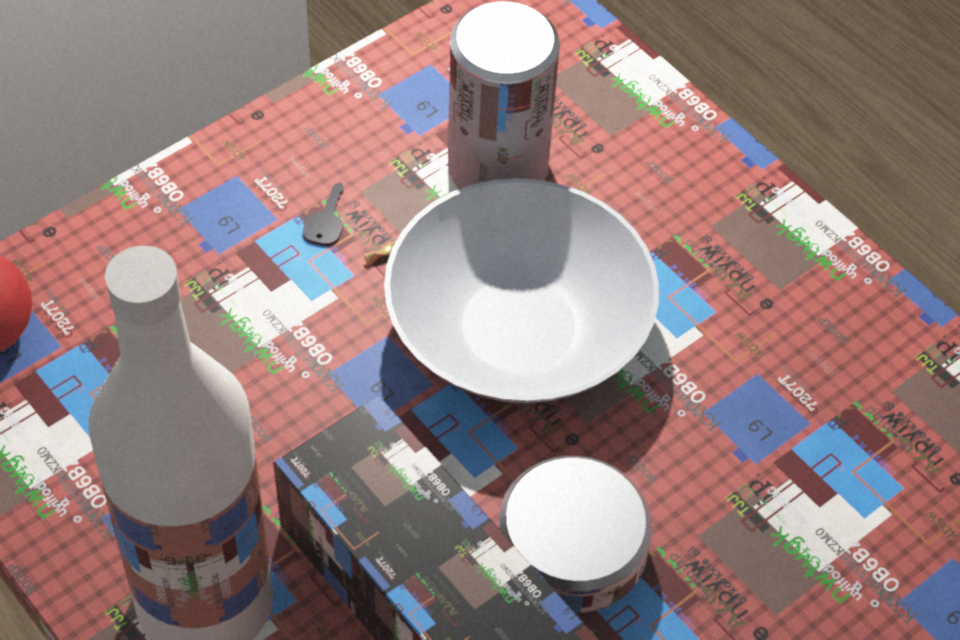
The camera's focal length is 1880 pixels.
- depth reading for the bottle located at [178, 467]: 86.4 cm
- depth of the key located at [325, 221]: 119.4 cm
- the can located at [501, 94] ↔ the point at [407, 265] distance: 11.8 cm
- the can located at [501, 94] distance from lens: 112.1 cm
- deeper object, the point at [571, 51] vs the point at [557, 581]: the point at [571, 51]
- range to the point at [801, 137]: 232.9 cm
